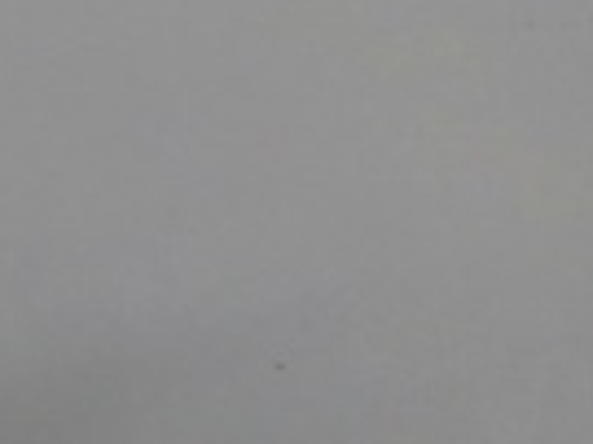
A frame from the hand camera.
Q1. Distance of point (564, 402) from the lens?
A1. Roughly 21.2 centimeters from the viewpoint.

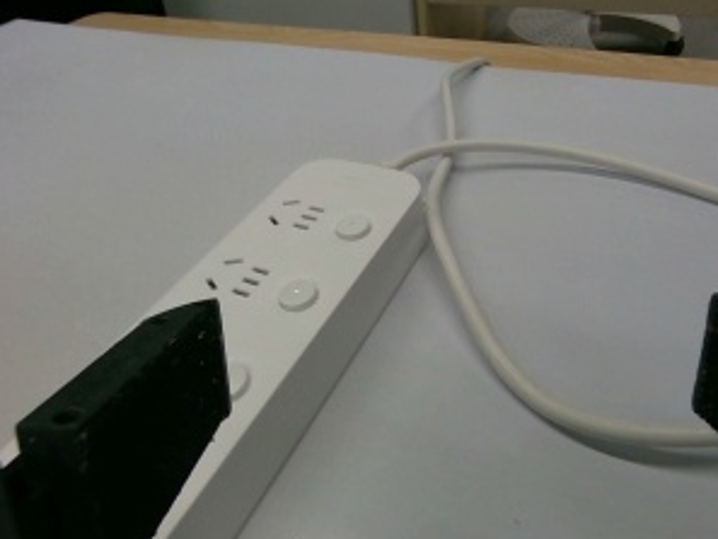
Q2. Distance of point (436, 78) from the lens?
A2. Roughly 39.6 centimeters from the viewpoint.

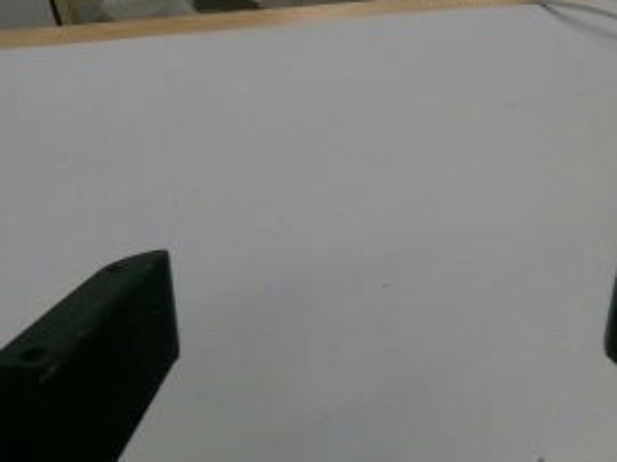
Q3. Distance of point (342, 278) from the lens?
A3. Roughly 21.1 centimeters from the viewpoint.

